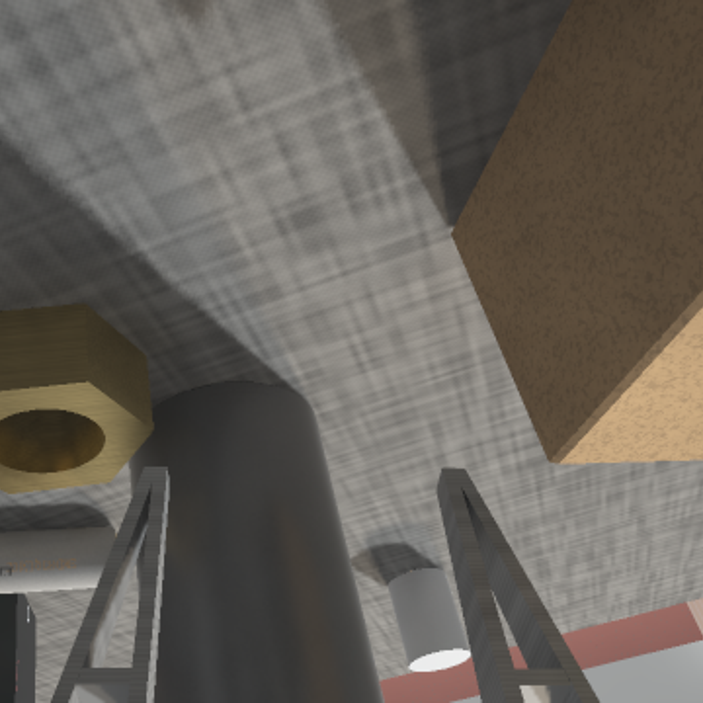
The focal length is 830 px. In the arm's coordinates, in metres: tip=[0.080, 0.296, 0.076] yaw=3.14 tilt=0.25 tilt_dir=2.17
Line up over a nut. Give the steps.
Nut: at (40, 375)
Going straight down, the gripper lands at: (255, 254)
Gap right in the picture ≈ -0.037 m
Gap up in the picture ≈ -0.007 m
Picture right, in the arm's axes = (cos(yaw), sin(yaw)) = (cos(3.14), sin(3.14)) = (-1.000, 0.002)
Picture up, in the arm's axes = (-sin(yaw), cos(yaw)) = (-0.002, -1.000)
Move = gap right * picture right + gap up * picture up = -0.037 * (-1.000, 0.002) + (-0.007) * (-0.002, -1.000) = (0.037, 0.007) m
New position = tip + move = (0.080, 0.296) + (0.037, 0.007) = (0.117, 0.303) m
Length of the move = sqrt(0.037^2 + 0.007^2) = 0.038 m
Lined up already (within 0.02 m)? 0.038 >= 0.02, so no
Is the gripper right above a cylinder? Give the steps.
Cylinder: at (252, 555)
Going straight down, the gripper lands at: (255, 254)
Gap right in the picture ≈ -0.005 m
Gap up in the picture ≈ -0.034 m
Picture right, in the arm's axes = (cos(yaw), sin(yaw)) = (cos(3.14), sin(3.14)) = (-1.000, 0.002)
Picture up, in the arm's axes = (-sin(yaw), cos(yaw)) = (-0.002, -1.000)
Move = gap right * picture right + gap up * picture up = -0.005 * (-1.000, 0.002) + (-0.034) * (-0.002, -1.000) = (0.005, 0.034) m
New position = tip + move = (0.080, 0.296) + (0.005, 0.034) = (0.085, 0.330) m
Length of the move = sqrt(0.005^2 + 0.034^2) = 0.034 m
Lined up (within 0.02 m)? 0.034 >= 0.02, so no
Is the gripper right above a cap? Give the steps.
Cap: at (428, 620)
Going straight down, the gripper lands at: (255, 254)
Gap right in the picture ≈ 0.053 m
Gap up in the picture ≈ -0.145 m
Picture right, in the arm's axes = (cos(yaw), sin(yaw)) = (cos(3.14), sin(3.14)) = (-1.000, 0.002)
Picture up, in the arm's axes = (-sin(yaw), cos(yaw)) = (-0.002, -1.000)
Move = gap right * picture right + gap up * picture up = 0.053 * (-1.000, 0.002) + (-0.145) * (-0.002, -1.000) = (-0.053, 0.145) m
New position = tip + move = (0.080, 0.296) + (-0.053, 0.145) = (0.027, 0.441) m
Length of the move = sqrt((-0.053)^2 + 0.145^2) = 0.154 m
Lined up (within 0.02 m)? 0.154 >= 0.02, so no
